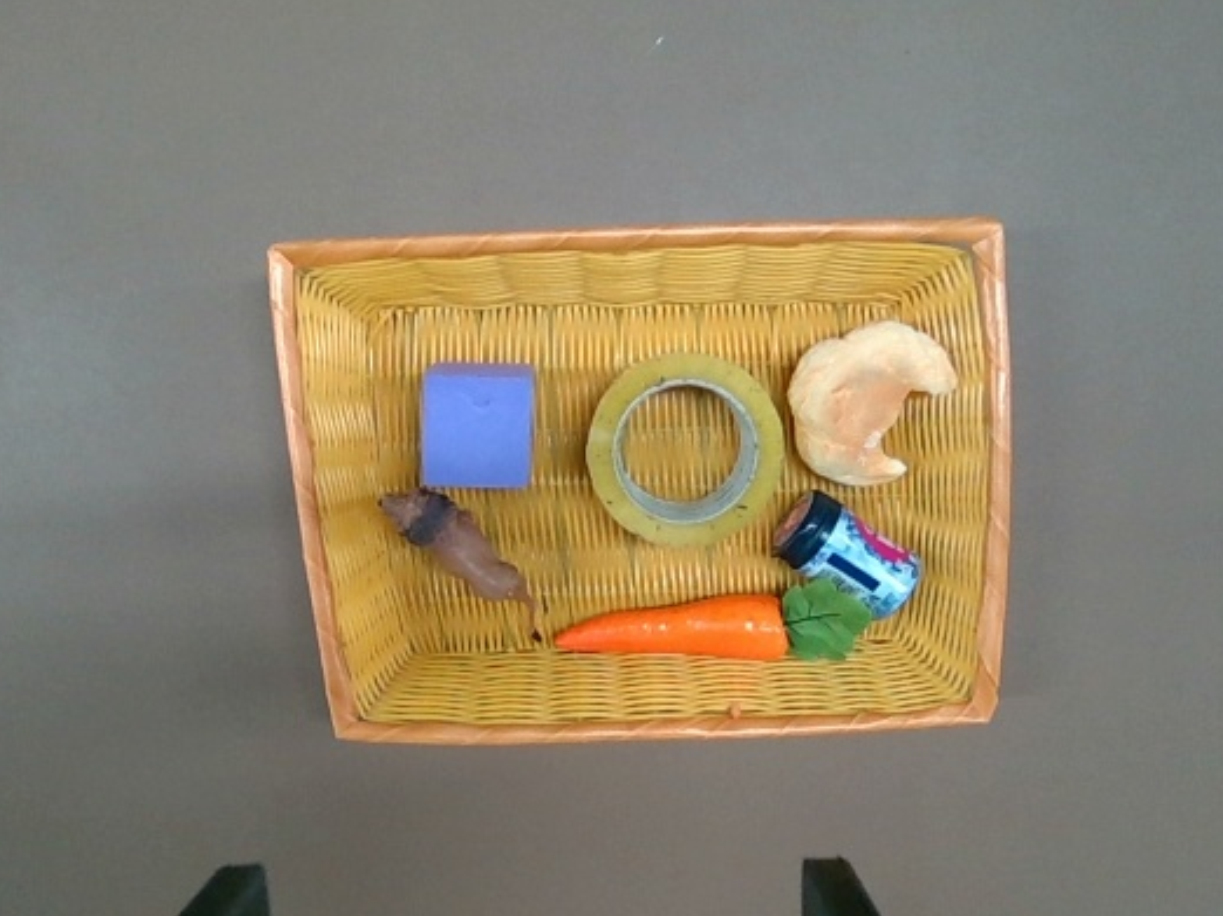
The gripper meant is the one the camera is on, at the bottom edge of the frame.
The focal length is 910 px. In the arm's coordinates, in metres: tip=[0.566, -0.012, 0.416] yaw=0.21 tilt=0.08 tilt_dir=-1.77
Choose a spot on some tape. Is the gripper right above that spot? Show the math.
Tape: pixel (617, 448)
Where the gripper would land: (596, 515)
Error right in the image: about 0.014 m
Error up in the image: about 0.044 m
Image right, in the arm's axes = (cos(yaw), sin(yaw)) = (cos(0.21), sin(0.21)) = (0.978, 0.208)
Image up, in the arm's axes = (-sin(yaw), cos(yaw)) = (-0.208, 0.978)
Move = error right * image right + error up * image up = 0.014 * (0.978, 0.208) + 0.044 * (-0.208, 0.978) = (0.005, 0.046) m
New position = tip + move = (0.566, -0.012) + (0.005, 0.046) = (0.571, 0.034) m
Distance to move = sqrt(0.005^2 + 0.046^2) = 0.046 m
Lined up (within 0.02 m)? 0.046 >= 0.02, so no
